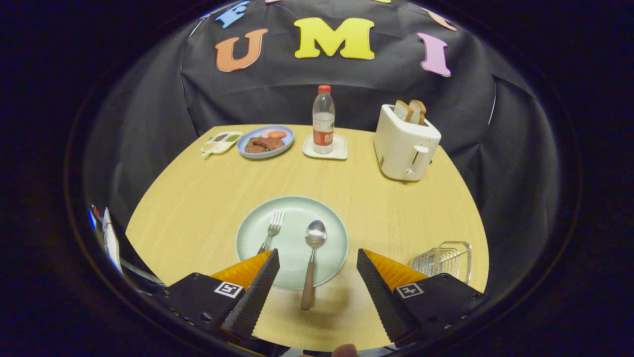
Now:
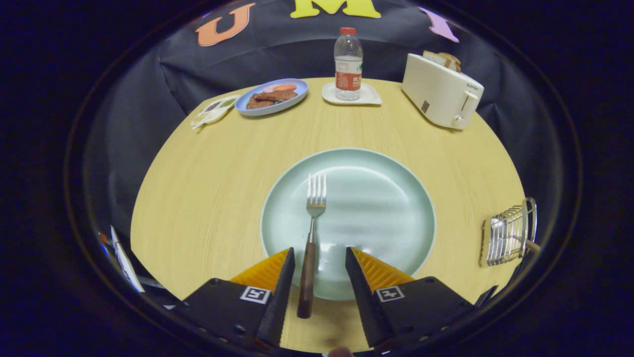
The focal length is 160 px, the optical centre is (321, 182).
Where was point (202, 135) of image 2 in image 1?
[208, 163]
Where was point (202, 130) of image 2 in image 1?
[209, 158]
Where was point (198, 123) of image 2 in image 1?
[207, 151]
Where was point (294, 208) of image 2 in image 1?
[259, 230]
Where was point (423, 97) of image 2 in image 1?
[382, 152]
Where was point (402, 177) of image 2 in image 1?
[334, 220]
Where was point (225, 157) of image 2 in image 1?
[223, 187]
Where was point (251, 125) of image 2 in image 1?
[246, 165]
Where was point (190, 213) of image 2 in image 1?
[192, 221]
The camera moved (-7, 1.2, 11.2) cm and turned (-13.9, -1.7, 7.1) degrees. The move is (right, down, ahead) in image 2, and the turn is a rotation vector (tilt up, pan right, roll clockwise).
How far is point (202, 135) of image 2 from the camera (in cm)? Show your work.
Match in image 1: (208, 163)
Lens distortion: too large to triangulate
Estimated depth ≈ 32.8 cm
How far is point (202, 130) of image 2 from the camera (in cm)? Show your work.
Match in image 1: (209, 158)
Lens distortion: too large to triangulate
Estimated depth ≈ 34.4 cm
